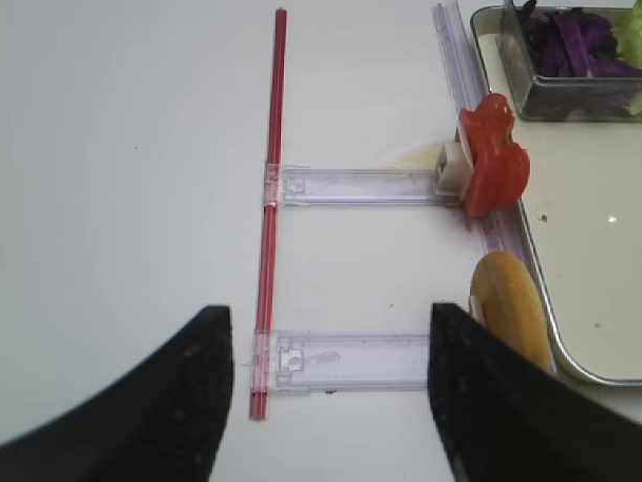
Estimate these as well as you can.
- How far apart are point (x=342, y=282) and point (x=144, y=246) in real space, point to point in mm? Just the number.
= 146
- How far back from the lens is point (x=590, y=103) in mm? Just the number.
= 428
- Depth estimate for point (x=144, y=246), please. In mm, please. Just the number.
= 379
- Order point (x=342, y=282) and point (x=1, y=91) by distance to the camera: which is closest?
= point (x=342, y=282)
